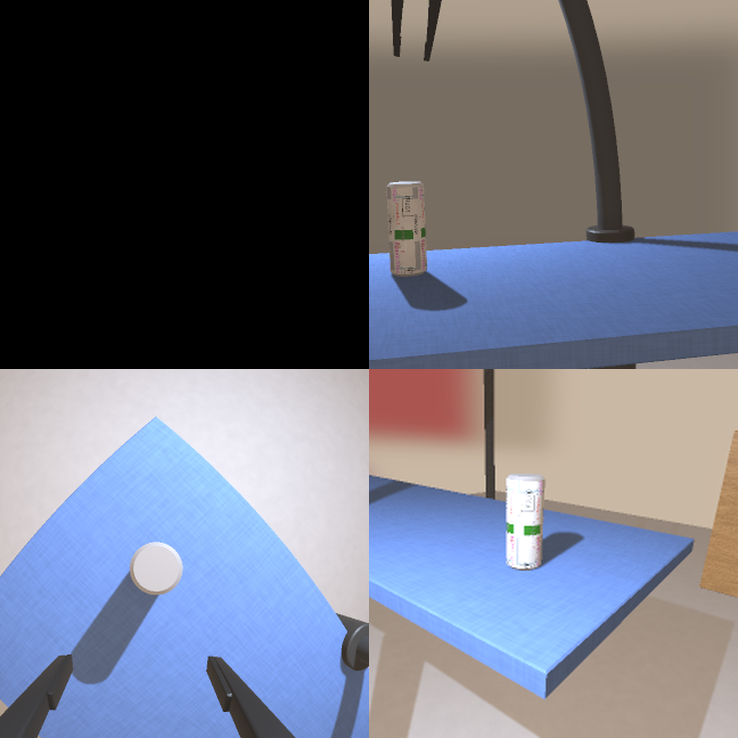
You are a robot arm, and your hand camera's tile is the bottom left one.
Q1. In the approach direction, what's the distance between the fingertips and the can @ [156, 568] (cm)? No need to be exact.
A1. 18

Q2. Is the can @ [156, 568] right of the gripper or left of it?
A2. right

